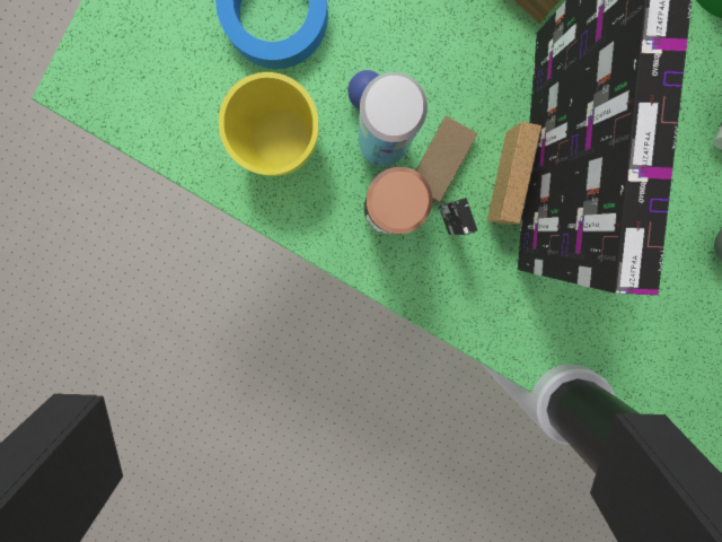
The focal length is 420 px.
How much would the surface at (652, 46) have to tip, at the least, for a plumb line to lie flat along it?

90°.

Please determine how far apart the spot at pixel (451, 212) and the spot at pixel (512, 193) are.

2.6 inches.

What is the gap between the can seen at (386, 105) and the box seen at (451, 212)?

2.6 inches.

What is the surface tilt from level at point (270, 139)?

0°.

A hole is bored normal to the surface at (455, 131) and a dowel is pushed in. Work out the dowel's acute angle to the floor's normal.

0°.

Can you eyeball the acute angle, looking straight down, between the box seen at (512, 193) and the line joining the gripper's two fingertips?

81°.

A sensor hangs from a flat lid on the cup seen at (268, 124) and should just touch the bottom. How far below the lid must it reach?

2.5 inches.

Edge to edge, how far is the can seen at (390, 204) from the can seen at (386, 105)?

0.8 inches.

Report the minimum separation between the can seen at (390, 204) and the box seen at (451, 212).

1.2 inches.

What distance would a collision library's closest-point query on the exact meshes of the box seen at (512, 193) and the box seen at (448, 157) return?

1.3 inches.

